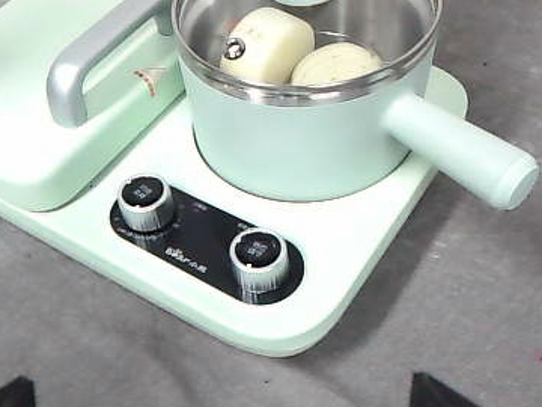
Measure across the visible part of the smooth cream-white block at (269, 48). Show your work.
Actual span ≈ 4.4 cm
Edge pixels: (230, 32), (298, 60)
Apparent span = √((298 - 230)² + (60 - 32)²) = 74 px
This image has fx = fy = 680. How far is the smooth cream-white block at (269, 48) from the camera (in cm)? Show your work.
Depth = focal length × actual span / apparent span = 680 × 4.4 / 74 = 40.4 cm
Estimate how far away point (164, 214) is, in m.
0.417
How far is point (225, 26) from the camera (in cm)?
40.9
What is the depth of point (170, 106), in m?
0.491
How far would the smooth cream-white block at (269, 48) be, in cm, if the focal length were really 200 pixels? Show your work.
Depth = focal length × actual span / apparent span = 200 × 4.4 / 74 = 11.9 cm
